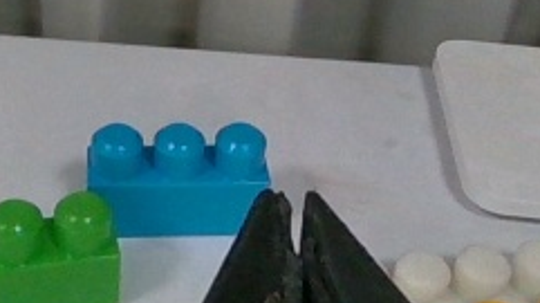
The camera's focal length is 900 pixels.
How long is it, the blue brick seen at x=178, y=185? (Unit: centimeters) Round it. Just the number. 10
Please report the distance between the lens and the green brick seen at x=52, y=265. (Unit: centimeters) Round it. Just the number. 42
Tell me the distance between the green brick seen at x=52, y=265 and the blue brick seen at x=178, y=185. (Unit: centimeters) Round it. Just the number. 8
